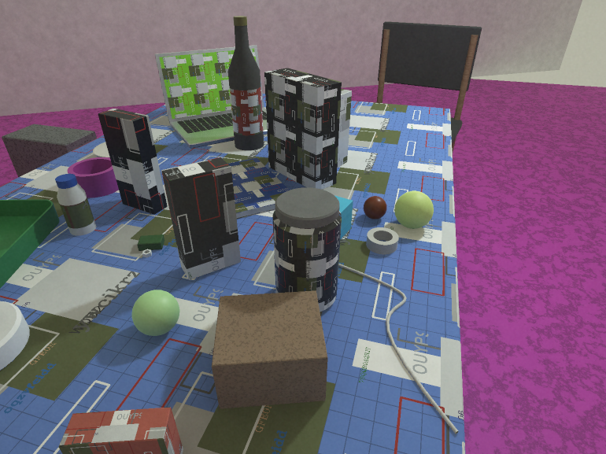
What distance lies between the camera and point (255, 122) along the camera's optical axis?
0.992 m

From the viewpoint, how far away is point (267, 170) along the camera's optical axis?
894mm

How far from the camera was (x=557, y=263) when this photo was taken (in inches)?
67.64

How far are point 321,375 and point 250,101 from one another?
2.378 ft

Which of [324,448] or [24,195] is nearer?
[324,448]

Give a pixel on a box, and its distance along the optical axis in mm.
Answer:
(134, 159), 707 mm

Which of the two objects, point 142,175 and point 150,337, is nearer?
point 150,337

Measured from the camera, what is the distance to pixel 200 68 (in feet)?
3.817

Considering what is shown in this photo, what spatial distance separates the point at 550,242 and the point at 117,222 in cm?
184.4

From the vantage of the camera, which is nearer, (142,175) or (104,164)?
(142,175)

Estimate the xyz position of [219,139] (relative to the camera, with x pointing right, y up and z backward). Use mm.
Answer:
(-221, 231, -1060)

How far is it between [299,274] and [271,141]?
18.53 inches

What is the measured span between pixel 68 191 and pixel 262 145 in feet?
1.637

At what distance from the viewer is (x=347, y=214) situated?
0.687 m

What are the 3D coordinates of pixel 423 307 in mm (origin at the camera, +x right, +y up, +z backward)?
(166, -111, -556)

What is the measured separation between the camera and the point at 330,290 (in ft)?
1.748

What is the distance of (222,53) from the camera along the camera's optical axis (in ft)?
3.868

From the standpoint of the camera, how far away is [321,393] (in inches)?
16.83

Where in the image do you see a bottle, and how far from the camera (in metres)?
[245,91], 0.944 metres
